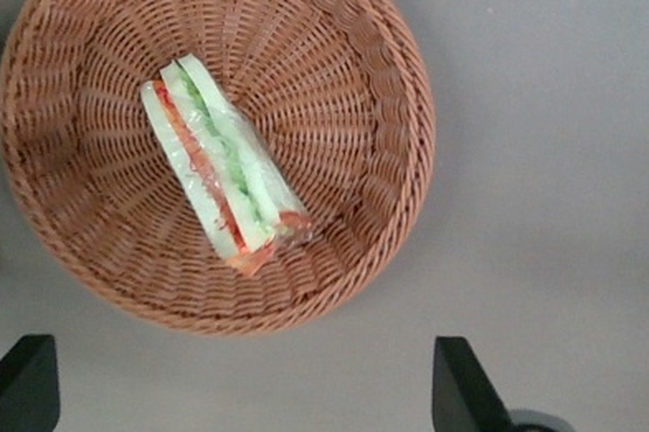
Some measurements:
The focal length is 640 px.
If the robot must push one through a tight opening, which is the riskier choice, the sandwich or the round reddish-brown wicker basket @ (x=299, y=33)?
The round reddish-brown wicker basket.
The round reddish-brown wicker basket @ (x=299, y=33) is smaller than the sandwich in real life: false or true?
False.
